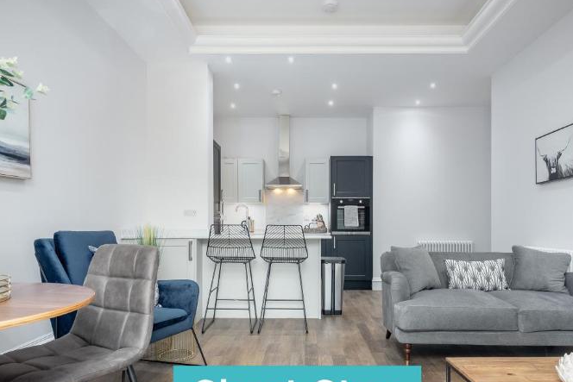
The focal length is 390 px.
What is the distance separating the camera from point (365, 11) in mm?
4381

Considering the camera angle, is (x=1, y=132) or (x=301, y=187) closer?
(x=1, y=132)

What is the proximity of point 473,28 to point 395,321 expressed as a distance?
3.29 metres

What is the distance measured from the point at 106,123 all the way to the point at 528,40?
4534mm

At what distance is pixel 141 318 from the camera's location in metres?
1.72

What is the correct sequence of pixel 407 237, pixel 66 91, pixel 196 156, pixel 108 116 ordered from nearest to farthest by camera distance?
pixel 66 91, pixel 108 116, pixel 196 156, pixel 407 237

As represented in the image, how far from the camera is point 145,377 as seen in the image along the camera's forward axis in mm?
2693

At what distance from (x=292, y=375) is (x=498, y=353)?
2.27 m

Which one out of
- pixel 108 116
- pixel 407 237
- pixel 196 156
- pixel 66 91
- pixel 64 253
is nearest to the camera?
pixel 64 253

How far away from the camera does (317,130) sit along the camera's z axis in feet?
24.5

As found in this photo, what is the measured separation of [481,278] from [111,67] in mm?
4157

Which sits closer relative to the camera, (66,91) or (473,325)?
(473,325)

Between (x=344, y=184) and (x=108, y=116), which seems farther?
(x=344, y=184)

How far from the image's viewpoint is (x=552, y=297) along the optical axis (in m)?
3.03

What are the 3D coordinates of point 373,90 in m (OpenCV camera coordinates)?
(1.29, -1.46, 5.91)

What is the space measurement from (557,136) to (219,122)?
548 cm

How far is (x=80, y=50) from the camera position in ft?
12.0

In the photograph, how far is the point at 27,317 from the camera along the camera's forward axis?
106 cm

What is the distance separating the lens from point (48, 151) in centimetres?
318

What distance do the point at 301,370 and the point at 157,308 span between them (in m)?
1.19

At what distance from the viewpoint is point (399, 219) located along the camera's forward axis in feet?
21.9

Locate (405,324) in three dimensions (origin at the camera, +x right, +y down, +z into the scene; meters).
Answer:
(0.89, 1.01, 2.82)

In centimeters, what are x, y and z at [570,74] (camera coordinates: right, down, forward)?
(269, -109, 372)
